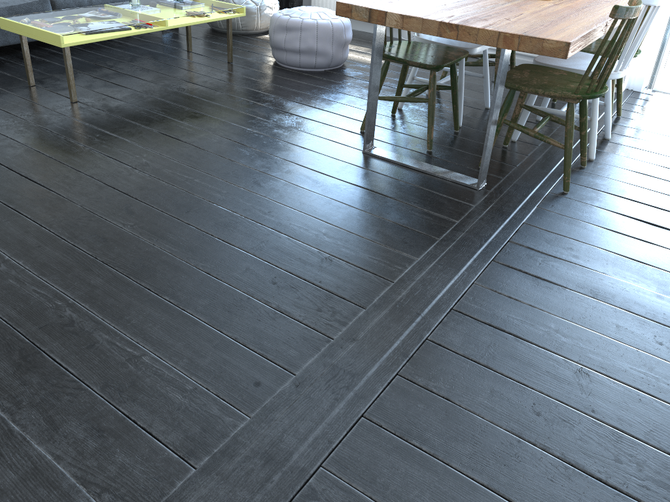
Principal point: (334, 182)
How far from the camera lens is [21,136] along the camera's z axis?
110 inches

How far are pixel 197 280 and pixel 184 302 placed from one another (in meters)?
0.12

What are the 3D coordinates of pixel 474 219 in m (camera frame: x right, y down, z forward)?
(0.56, 0.15, 2.32)

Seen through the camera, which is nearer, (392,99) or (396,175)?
(396,175)

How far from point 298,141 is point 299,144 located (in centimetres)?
3

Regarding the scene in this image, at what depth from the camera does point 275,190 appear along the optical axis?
8.02 ft

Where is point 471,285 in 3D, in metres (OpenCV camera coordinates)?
(0.46, 0.34, 1.93)

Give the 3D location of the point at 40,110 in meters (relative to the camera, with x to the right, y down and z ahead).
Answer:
(-1.59, -0.39, 3.12)

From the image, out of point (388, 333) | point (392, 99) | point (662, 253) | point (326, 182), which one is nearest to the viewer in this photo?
point (388, 333)

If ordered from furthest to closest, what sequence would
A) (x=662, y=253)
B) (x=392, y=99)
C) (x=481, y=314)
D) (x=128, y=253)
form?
(x=392, y=99) → (x=662, y=253) → (x=128, y=253) → (x=481, y=314)

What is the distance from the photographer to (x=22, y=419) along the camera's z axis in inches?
52.8

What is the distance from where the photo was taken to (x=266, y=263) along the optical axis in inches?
77.1

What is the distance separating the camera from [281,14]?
412 cm

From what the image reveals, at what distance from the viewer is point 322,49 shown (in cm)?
402

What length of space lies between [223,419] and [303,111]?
2206 mm

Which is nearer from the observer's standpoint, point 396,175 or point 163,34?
point 396,175

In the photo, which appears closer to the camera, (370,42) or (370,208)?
(370,208)

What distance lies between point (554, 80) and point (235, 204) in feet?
5.00

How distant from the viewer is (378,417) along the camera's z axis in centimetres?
141

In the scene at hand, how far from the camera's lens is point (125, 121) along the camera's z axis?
9.98ft

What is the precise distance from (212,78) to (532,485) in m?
3.16

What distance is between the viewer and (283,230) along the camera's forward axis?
2.16 m

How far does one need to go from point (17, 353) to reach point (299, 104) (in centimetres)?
223
